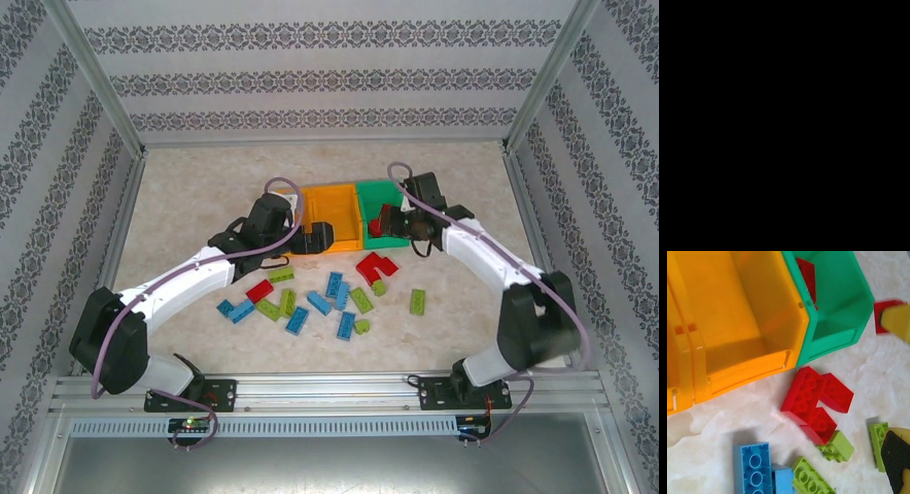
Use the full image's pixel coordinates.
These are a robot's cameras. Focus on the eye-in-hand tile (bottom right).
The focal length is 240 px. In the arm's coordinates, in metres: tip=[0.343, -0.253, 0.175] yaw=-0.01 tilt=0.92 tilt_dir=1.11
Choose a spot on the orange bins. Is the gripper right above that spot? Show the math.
Orange bins: at (690, 325)
Where the gripper would land: (680, 436)
Gap right in the picture ≈ -0.019 m, after correcting for the viewing angle (in raw pixels, the point is right of the landing spot)
Gap up in the picture ≈ 0.077 m
Picture right, in the arm's axes = (cos(yaw), sin(yaw)) = (cos(-0.01), sin(-0.01)) = (1.000, -0.010)
Picture up, in the arm's axes = (-sin(yaw), cos(yaw)) = (0.010, 1.000)
Move = gap right · picture right + gap up · picture up = -0.019 · (1.000, -0.010) + 0.077 · (0.010, 1.000) = (-0.018, 0.077) m
New position = tip + move = (0.343, -0.253) + (-0.018, 0.077) = (0.325, -0.176) m
Distance to move = √((-0.018)² + 0.077²) = 0.079 m
Lined up (within 0.02 m)? 0.079 ≥ 0.02, so no
